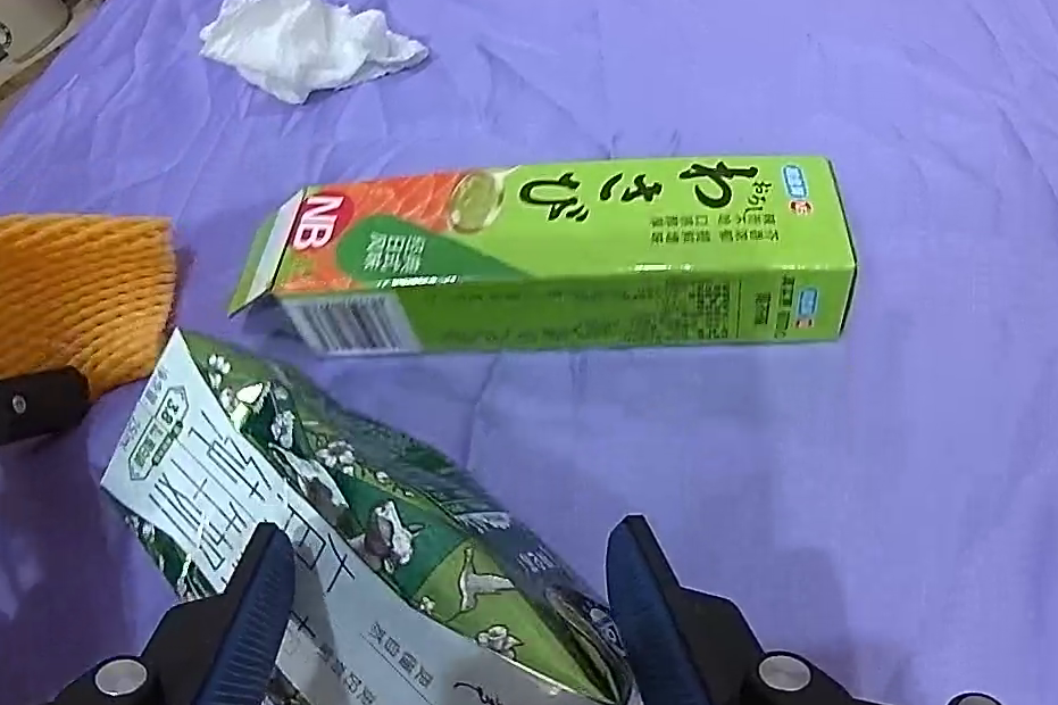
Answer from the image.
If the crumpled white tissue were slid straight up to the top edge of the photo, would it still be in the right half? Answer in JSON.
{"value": "no"}
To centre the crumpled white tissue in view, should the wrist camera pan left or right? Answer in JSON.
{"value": "left"}
